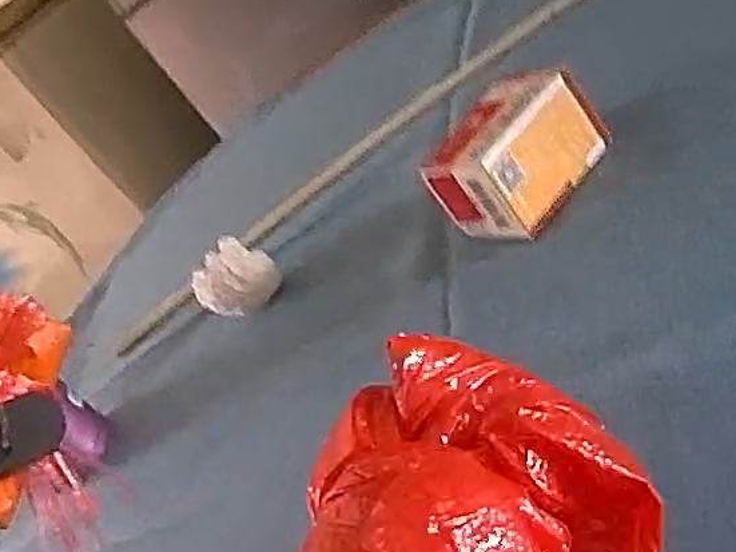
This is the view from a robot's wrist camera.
Suppose a robot drags the cardboard box at 528,139 a little to the left. Relative to the image, is that away from the centre or toward the centre?
Answer: Toward the centre.
To centre the cardboard box at 528,139 in the frame, would a right or left pan of the camera help?
Answer: Right.
